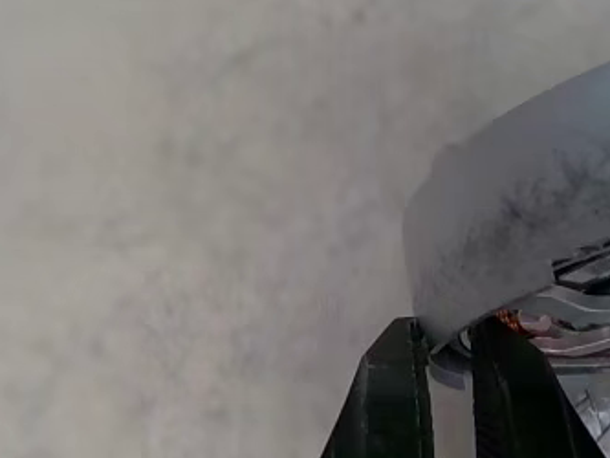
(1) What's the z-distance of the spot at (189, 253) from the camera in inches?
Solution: 5.6 inches.
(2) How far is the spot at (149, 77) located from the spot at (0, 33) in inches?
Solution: 1.0 inches.
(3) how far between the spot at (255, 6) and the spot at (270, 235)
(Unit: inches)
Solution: 1.8 inches.
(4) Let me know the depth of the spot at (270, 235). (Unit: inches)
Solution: 5.7 inches.
